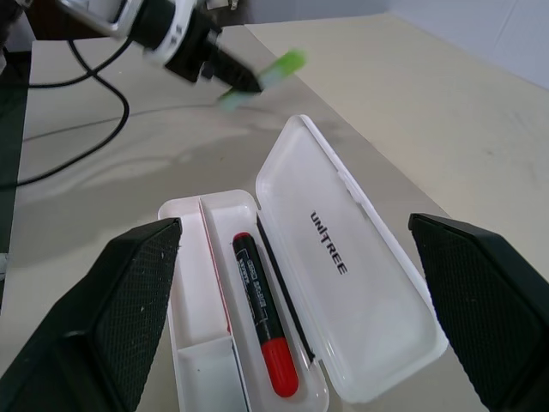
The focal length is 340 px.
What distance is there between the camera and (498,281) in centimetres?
6.4

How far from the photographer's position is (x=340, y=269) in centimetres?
21.1

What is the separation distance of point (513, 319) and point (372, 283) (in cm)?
12.6

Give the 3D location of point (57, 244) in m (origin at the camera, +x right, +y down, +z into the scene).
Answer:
(-0.177, 0.032, 0.280)

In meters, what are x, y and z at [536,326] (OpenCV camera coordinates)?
(0.045, 0.020, 0.056)

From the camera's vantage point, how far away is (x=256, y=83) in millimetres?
320

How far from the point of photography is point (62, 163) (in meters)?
0.348

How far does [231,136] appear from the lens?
39.7cm

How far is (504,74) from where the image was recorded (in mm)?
581

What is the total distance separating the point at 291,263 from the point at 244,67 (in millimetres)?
182

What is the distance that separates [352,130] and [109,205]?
0.293m

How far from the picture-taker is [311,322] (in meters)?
0.226

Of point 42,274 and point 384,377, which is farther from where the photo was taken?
point 42,274

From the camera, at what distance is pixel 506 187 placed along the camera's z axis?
0.361m

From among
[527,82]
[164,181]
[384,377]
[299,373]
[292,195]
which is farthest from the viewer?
[527,82]

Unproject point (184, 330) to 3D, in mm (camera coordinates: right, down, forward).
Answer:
(-59, 86, 235)

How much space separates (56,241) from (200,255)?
0.123 metres

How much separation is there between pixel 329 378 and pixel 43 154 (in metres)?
0.354

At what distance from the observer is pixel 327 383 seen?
0.703 ft

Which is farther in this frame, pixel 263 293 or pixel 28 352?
pixel 263 293

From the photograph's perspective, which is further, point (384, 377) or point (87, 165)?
point (87, 165)

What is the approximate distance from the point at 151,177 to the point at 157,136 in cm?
6.9

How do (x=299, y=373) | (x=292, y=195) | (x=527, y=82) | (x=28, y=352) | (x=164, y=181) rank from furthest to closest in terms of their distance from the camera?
1. (x=527, y=82)
2. (x=164, y=181)
3. (x=292, y=195)
4. (x=299, y=373)
5. (x=28, y=352)
